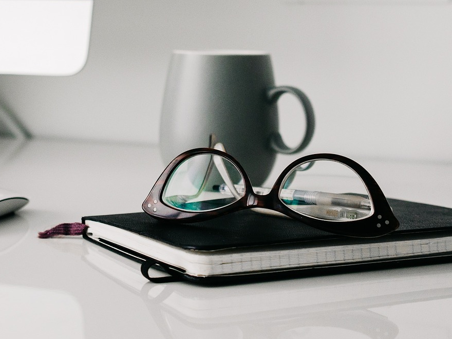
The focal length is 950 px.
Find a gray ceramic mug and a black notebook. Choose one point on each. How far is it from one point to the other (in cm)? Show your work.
Gray ceramic mug: at (228, 108), depth ≈ 68.6 cm
Black notebook: at (300, 243), depth ≈ 48.4 cm
Difference in the image plane ≈ 5.8 cm
Depth difference = 68.6 − 48.4 = 20.2 cm
Straight-line distance = √(difference in the image plane² + depth difference²) = √(5.8² + 20.2²) = 21.0 cm
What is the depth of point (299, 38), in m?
0.889
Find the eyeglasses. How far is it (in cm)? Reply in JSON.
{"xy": [290, 193], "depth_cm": 51.5}
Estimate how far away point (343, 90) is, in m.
0.879
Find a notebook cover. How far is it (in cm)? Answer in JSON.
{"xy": [287, 228], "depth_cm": 50.4}
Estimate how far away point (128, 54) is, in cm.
94.1
